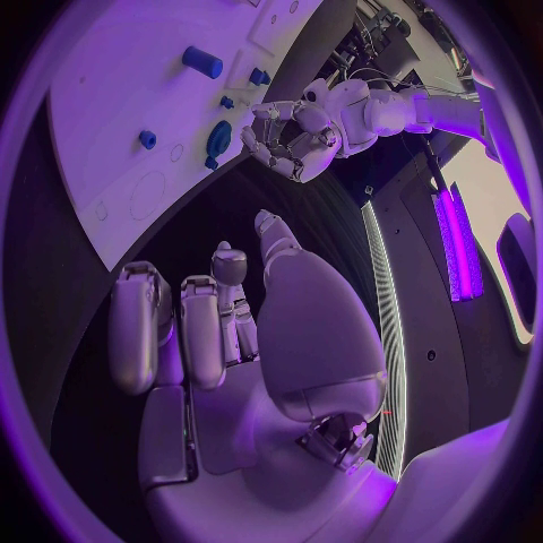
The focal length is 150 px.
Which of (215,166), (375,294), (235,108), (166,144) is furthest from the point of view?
(375,294)

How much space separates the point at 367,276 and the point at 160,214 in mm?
1968

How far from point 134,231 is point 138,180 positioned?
7.1cm

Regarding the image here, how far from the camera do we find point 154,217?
0.675 ft

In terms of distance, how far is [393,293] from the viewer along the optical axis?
1540 mm

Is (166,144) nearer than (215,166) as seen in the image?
Yes

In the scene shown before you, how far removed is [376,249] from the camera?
82.71 inches

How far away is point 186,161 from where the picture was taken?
0.650 feet

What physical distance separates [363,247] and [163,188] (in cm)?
232.7

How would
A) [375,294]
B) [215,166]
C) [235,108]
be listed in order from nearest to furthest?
[235,108]
[215,166]
[375,294]

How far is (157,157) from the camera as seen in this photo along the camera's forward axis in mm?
140

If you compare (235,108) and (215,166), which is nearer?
(235,108)

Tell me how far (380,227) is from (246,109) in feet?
9.28

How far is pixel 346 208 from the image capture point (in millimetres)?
2004

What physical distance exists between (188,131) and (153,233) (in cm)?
15.7

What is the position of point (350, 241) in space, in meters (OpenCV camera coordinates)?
(0.955, -0.276, 1.591)

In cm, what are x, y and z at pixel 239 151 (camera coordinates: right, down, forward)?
(-7.6, -26.2, 36.1)

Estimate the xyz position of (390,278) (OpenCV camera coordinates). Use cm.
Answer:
(168.3, 8.2, 166.9)

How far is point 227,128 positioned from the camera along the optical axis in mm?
223

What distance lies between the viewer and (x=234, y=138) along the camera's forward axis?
289 mm

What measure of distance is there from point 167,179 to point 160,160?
0.04m

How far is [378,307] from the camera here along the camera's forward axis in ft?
4.94
